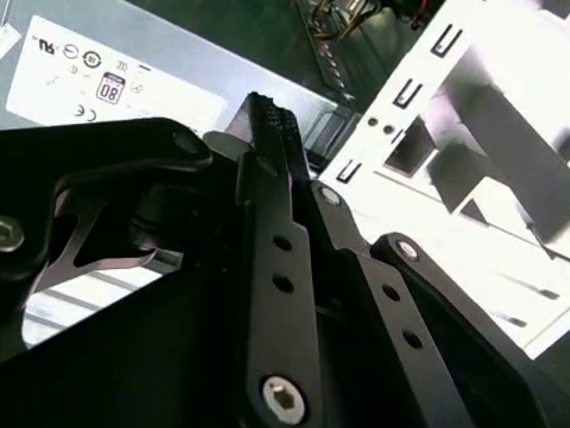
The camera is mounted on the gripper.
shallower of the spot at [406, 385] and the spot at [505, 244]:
The spot at [406, 385]
